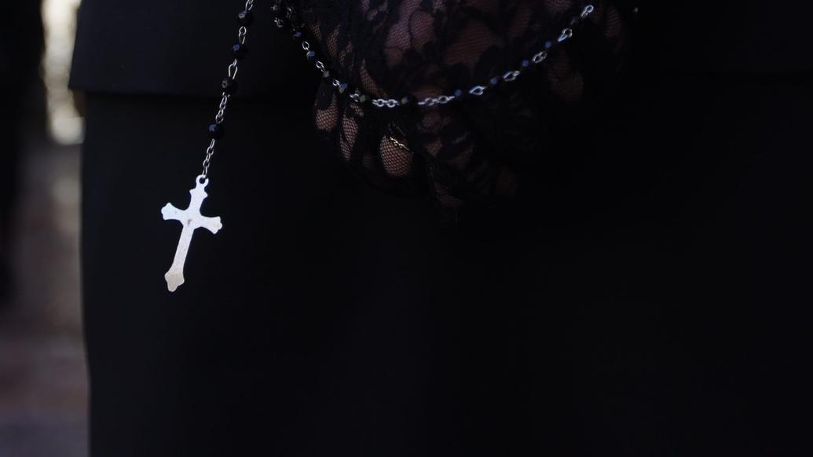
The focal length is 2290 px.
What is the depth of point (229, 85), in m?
0.992
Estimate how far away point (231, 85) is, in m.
0.993
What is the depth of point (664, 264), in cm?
98.0
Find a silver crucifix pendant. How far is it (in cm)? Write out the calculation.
Pixel: (187, 228)
Endpoints: (170, 290), (201, 174)
Size in the image = sqrt((201 - 170)^2 + (290 - 174)^2) = 120 px
Physical size: about 5.3 cm
Depth = focal length * physical size / size in the image = 2290 * 5.3 / 120 = 101.1 cm
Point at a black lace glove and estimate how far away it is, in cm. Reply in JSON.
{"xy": [463, 14], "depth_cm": 89.0}
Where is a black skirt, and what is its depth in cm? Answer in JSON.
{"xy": [561, 300], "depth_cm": 98.2}
